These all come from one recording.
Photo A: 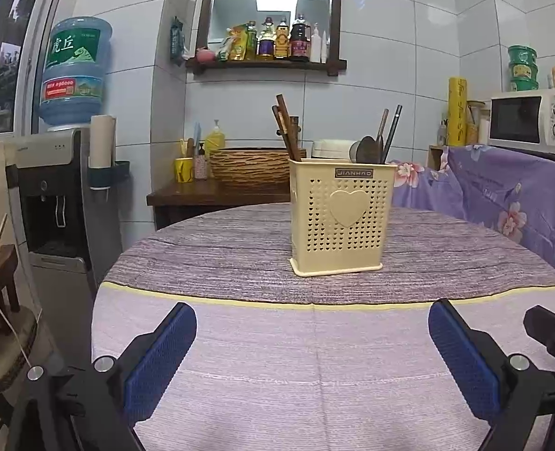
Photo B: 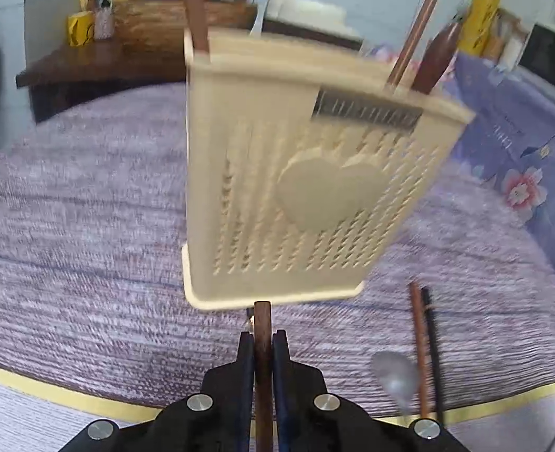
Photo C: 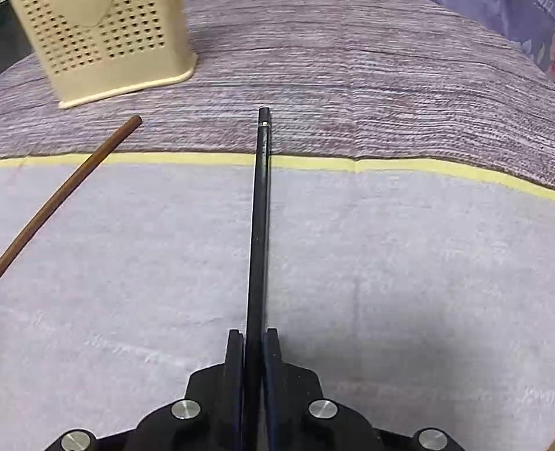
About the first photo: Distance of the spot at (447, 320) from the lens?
The spot at (447, 320) appears at a camera distance of 0.088 m.
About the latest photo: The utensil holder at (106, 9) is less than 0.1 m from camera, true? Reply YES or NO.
NO
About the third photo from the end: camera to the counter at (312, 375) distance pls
The range from the camera to the counter at (312, 375) is 0.218 m.
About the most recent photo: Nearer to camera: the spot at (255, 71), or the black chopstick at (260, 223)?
Checking the spot at (255, 71) against the black chopstick at (260, 223), the one with less depth is the black chopstick at (260, 223).
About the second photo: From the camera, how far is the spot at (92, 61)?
The spot at (92, 61) is at a depth of 0.597 m.
